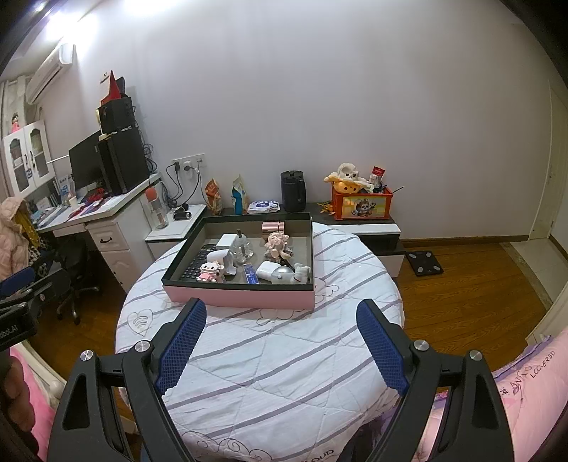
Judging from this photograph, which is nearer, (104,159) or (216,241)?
(216,241)

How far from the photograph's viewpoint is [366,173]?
4.085 ft

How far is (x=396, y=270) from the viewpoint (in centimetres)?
118.9

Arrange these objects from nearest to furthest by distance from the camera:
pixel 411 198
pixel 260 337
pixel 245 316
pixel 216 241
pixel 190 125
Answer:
pixel 260 337, pixel 245 316, pixel 216 241, pixel 190 125, pixel 411 198

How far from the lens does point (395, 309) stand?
333mm

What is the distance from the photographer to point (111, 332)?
1.08 meters

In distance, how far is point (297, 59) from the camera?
881 millimetres

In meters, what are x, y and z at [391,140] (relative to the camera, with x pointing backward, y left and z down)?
(-1.107, -0.678, -0.625)

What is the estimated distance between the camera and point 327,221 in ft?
3.88

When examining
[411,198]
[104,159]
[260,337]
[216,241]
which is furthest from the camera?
[411,198]

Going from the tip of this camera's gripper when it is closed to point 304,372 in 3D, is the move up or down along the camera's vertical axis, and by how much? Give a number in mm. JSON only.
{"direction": "down", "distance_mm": 141}

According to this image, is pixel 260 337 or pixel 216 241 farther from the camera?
pixel 216 241

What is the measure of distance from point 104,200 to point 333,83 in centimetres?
151.6

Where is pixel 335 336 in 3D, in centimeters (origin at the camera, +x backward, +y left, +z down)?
(-30.8, -8.6, 14.2)

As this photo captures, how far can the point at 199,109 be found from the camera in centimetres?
106.6

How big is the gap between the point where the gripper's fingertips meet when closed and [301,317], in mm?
236

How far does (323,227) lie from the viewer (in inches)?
21.79

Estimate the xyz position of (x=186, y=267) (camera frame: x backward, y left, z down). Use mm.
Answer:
(-453, 206, 54)

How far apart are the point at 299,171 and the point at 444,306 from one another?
1244 millimetres

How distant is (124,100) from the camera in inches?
33.37

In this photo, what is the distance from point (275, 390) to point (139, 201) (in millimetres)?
1275

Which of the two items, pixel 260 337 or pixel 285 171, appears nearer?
pixel 260 337

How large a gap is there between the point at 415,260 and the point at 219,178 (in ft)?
4.87

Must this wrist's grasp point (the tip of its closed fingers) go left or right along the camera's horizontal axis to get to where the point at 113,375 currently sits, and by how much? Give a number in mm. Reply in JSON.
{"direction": "left", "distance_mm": 65}

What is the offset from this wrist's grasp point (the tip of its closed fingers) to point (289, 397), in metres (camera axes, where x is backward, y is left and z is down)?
(-0.107, -0.011, 0.164)

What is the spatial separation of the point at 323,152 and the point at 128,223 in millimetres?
1195

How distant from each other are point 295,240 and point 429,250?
150.3 centimetres
